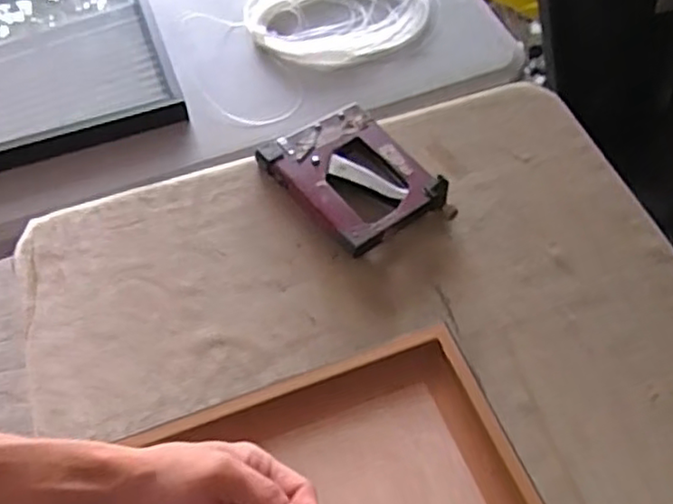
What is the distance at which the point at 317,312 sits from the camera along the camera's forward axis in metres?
0.631

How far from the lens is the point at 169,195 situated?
703mm

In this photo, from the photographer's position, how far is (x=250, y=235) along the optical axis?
677 mm

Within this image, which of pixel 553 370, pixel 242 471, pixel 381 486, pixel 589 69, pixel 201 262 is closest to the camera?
pixel 242 471

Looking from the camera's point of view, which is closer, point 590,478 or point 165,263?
point 590,478

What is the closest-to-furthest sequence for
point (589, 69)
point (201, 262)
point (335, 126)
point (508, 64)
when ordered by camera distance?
1. point (201, 262)
2. point (335, 126)
3. point (508, 64)
4. point (589, 69)

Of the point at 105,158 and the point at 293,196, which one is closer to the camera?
the point at 293,196

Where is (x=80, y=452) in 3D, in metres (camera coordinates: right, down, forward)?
(-0.143, 0.112, 0.376)

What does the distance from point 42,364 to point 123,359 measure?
7.3 cm

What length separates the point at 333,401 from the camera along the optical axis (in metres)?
0.559

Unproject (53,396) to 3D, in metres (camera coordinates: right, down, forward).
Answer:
(-0.246, 0.126, 0.588)

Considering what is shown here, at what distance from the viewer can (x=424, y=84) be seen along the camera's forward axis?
80.7 cm

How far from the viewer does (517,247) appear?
26.14 inches

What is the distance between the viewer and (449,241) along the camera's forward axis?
2.195 feet

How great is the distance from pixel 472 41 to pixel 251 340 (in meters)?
0.469

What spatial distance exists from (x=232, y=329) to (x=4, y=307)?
3.652 ft

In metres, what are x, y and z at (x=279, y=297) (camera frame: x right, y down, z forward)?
(-0.054, 0.043, 0.639)

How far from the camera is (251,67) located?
33.24 inches

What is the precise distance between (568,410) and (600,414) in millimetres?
26

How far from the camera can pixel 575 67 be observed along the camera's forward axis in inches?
58.51

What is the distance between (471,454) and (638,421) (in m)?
0.147

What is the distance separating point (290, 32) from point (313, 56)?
0.168ft

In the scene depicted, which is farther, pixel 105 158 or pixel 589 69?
pixel 589 69
